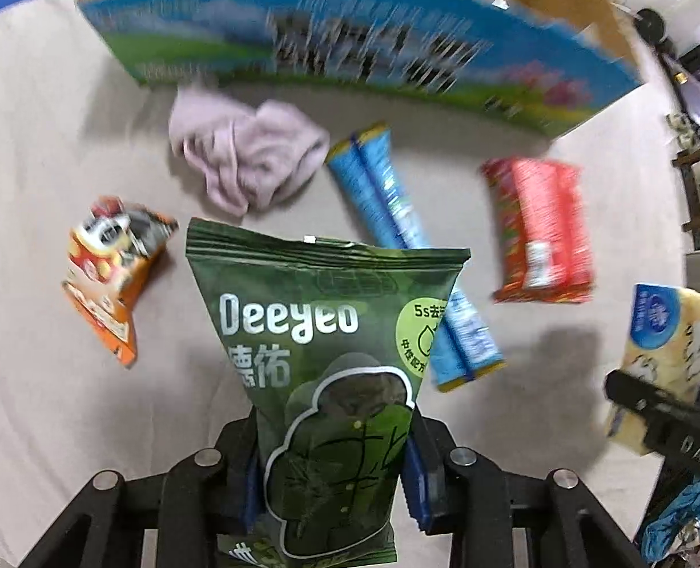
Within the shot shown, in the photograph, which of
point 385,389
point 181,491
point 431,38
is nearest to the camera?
point 181,491

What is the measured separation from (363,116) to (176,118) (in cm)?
10.7

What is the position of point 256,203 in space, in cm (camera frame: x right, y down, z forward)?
(-4.9, -4.2, 17.7)

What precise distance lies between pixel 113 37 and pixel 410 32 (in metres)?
0.173

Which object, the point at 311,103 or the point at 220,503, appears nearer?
the point at 220,503

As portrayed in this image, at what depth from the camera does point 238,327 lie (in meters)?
0.073

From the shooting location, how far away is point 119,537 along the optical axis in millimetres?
46

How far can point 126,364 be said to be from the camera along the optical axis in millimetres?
161

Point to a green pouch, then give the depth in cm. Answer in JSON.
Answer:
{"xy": [323, 367], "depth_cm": 7.5}

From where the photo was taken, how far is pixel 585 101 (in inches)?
6.46

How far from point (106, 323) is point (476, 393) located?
20.7 cm

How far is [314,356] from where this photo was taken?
75mm

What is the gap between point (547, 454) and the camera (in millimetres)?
180

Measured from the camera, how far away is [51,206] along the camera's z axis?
6.47 inches

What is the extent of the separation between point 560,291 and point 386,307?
15.4 cm

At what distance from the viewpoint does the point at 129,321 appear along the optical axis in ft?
0.525

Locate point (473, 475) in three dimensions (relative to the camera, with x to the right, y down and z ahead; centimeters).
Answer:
(2.9, 4.4, 6.8)

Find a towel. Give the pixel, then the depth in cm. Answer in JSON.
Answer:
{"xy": [244, 155], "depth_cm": 16.2}

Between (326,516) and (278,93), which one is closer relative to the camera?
(326,516)
